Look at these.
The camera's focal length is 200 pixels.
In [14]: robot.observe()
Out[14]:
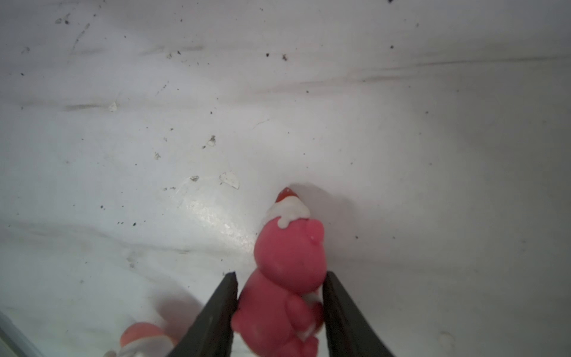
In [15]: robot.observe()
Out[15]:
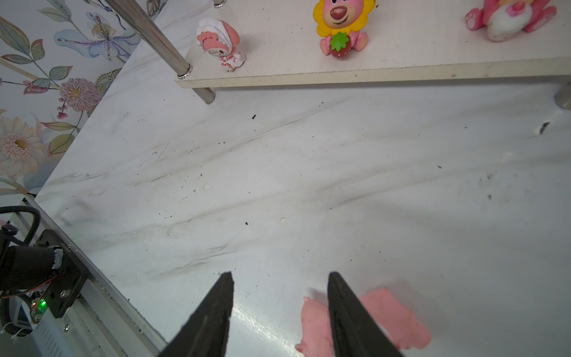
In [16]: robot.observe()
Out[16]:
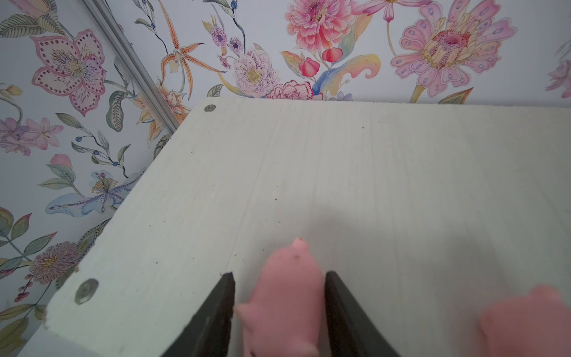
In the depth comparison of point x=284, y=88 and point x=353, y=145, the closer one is point x=353, y=145.
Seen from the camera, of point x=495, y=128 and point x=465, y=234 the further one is point x=495, y=128.
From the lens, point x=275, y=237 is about 11.8 cm away.
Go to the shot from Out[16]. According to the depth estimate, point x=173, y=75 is 56.4 cm from the camera.
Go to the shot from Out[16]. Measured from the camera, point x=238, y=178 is 14.8 cm away.
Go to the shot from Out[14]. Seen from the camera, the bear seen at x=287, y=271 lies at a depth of 8.0 cm.
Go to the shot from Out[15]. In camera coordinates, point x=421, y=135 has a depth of 22.2 cm.
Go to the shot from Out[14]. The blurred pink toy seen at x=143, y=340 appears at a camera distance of 10.5 cm.
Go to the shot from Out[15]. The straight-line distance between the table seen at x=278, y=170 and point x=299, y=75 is 11.4 cm.
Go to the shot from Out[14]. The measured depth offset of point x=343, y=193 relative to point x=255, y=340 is 3.5 cm.
